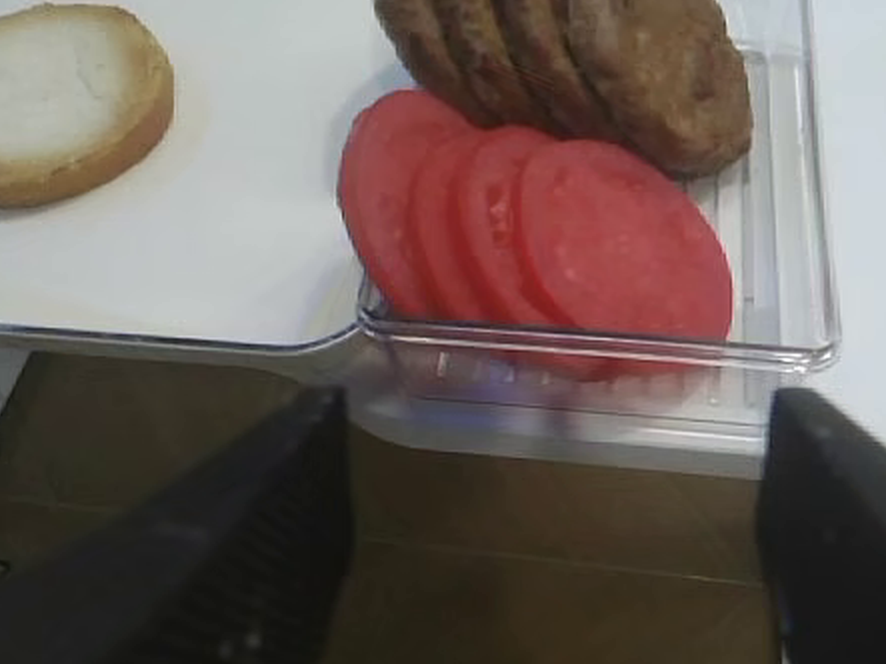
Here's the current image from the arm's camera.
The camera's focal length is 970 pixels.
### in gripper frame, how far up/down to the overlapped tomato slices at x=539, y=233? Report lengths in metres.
Down 0.030 m.

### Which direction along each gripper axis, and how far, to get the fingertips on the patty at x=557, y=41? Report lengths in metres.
Right 0.001 m / up 0.016 m / forward 0.220 m.

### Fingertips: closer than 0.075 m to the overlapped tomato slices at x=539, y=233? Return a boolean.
False

